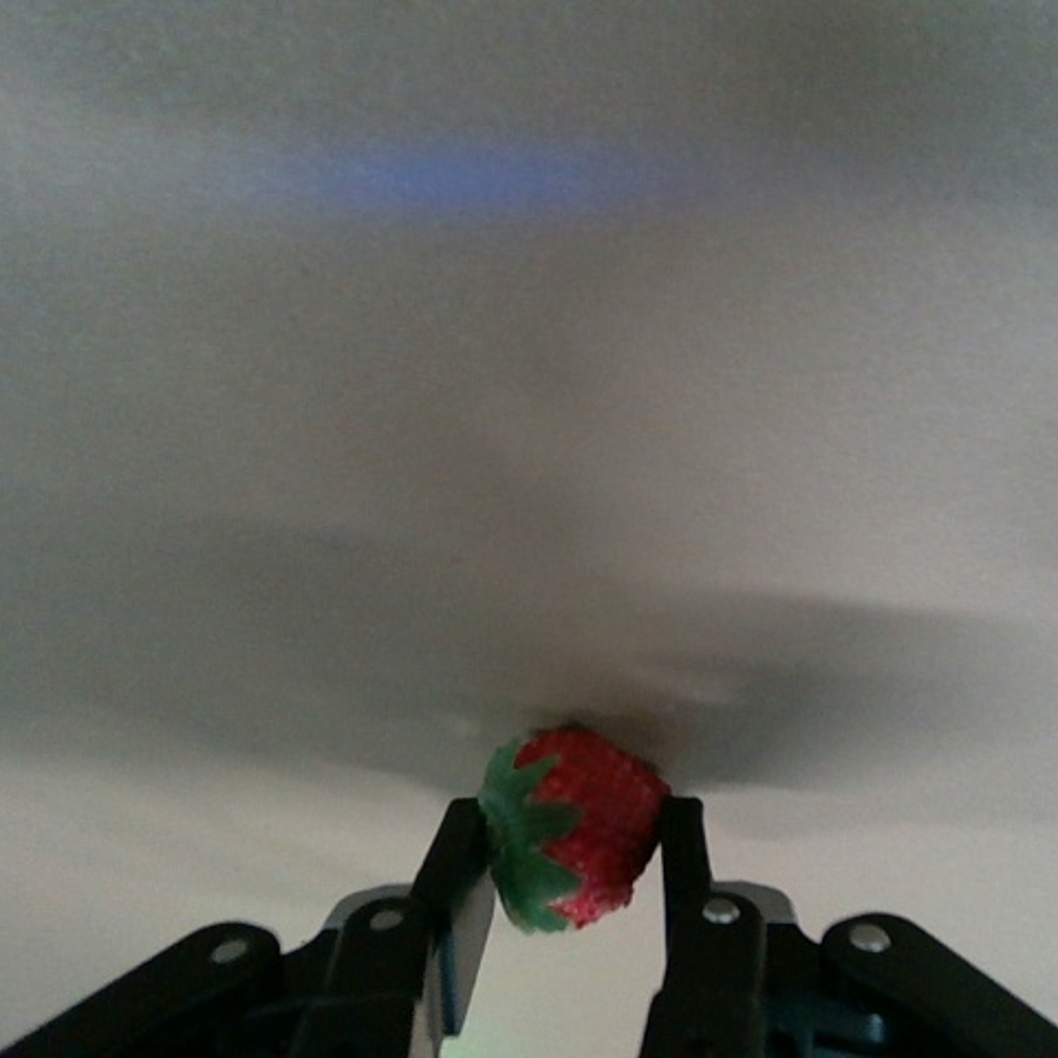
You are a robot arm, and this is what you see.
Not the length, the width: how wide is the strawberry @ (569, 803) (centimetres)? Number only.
2.9
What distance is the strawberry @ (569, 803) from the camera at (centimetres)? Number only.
13.9
